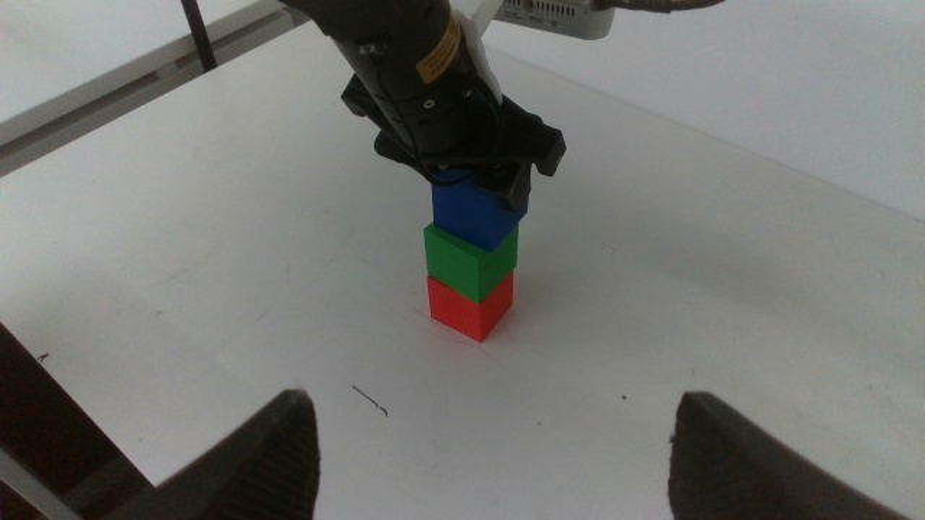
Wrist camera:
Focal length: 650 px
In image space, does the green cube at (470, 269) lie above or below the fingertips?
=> Above.
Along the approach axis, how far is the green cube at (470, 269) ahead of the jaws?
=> 33.0 cm.
